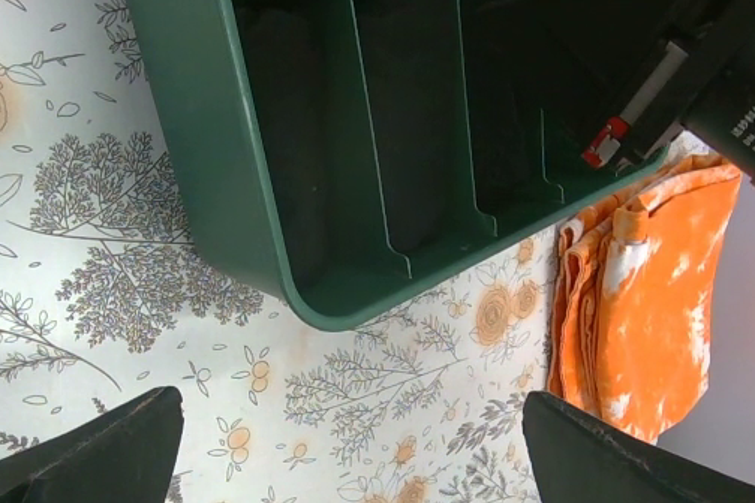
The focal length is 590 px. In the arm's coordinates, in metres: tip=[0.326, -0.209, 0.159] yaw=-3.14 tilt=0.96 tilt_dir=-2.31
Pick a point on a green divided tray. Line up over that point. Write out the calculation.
Green divided tray: pixel (183, 8)
Spot straight below the gripper: (126, 318)
Gap right in the picture ≈ 0.001 m
Gap up in the picture ≈ 0.108 m
Picture right, in the arm's axes = (cos(yaw), sin(yaw)) = (cos(-3.14), sin(-3.14)) = (-1.000, -0.002)
Picture up, in the arm's axes = (-sin(yaw), cos(yaw)) = (0.002, -1.000)
Move = gap right × picture right + gap up × picture up = 0.001 × (-1.000, -0.002) + 0.108 × (0.002, -1.000) = (-0.001, -0.108) m
New position = tip + move = (0.326, -0.209) + (-0.001, -0.108) = (0.325, -0.317) m
Length of the move = √((-0.001)² + (-0.108)²) = 0.108 m
Lined up before moving (within 0.02 m)? 0.108 ≥ 0.02, so no
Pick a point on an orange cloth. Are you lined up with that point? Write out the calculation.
Orange cloth: pixel (640, 252)
Spot straight below the gripper: (126, 318)
Gap right in the picture ≈ 0.351 m
Gap up in the picture ≈ 0.011 m
Picture right, in the arm's axes = (cos(yaw), sin(yaw)) = (cos(-3.14), sin(-3.14)) = (-1.000, -0.002)
Picture up, in the arm's axes = (-sin(yaw), cos(yaw)) = (0.002, -1.000)
Move = gap right × picture right + gap up × picture up = 0.351 × (-1.000, -0.002) + 0.011 × (0.002, -1.000) = (-0.351, -0.012) m
New position = tip + move = (0.326, -0.209) + (-0.351, -0.012) = (-0.025, -0.221) m
Length of the move = √((-0.351)² + (-0.012)²) = 0.351 m
Lined up (within 0.02 m)? 0.351 ≥ 0.02, so no
